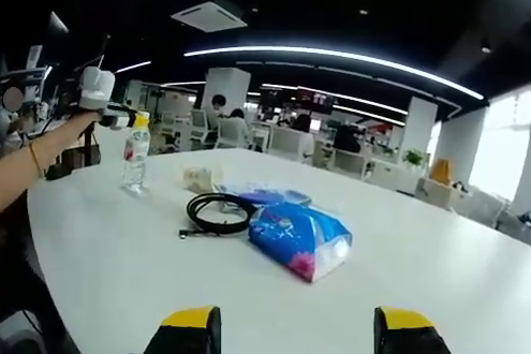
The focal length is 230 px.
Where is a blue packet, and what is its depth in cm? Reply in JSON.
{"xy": [301, 237], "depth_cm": 31.6}
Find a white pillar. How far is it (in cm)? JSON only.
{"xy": [231, 82], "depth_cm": 479.7}
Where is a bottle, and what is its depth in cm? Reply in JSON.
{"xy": [137, 143], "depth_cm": 39.8}
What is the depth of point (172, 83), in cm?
476.8
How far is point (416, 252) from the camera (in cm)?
45.1
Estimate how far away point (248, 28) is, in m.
3.459
